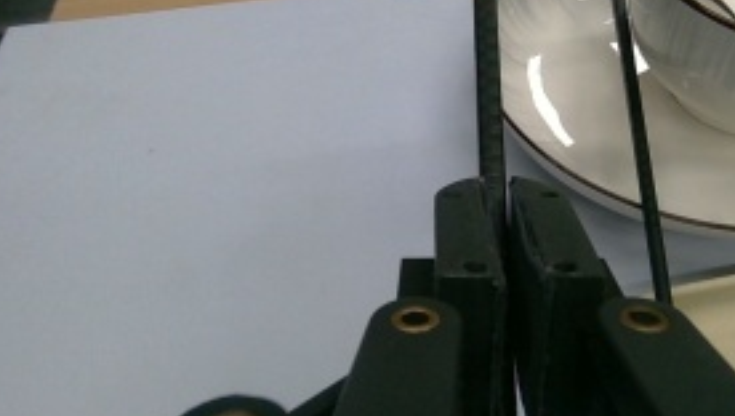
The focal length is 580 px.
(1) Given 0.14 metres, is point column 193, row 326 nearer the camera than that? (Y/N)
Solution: N.
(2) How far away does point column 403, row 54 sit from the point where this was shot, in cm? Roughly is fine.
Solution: 28
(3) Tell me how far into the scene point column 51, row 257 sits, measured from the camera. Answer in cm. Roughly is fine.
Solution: 23
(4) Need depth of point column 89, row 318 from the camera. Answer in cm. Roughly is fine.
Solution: 21
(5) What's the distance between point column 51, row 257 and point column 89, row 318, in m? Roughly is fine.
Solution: 0.03
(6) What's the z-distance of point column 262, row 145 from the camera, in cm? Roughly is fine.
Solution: 25
